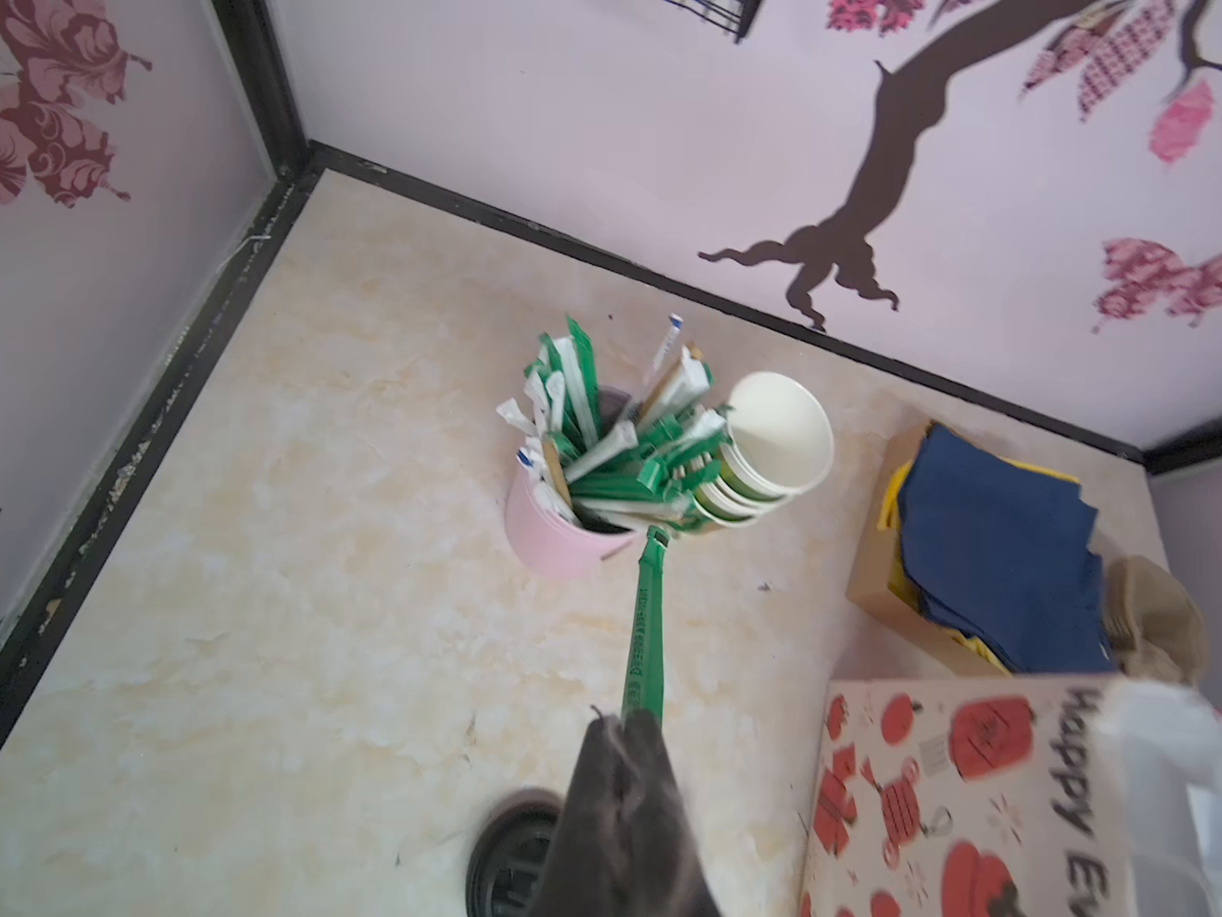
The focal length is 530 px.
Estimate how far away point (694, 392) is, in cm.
32.3
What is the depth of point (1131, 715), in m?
0.267
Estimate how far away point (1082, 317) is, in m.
0.620
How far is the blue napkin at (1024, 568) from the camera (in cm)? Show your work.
Actual size ≈ 22.7 cm
Endpoints: (900, 514), (1100, 601)
Size in the image = √((1100 − 900)² + (601 − 514)²) = 218 px
Distance from the camera = focal length × actual size / size in the image = 530 × 22.7 / 218 = 55.2 cm
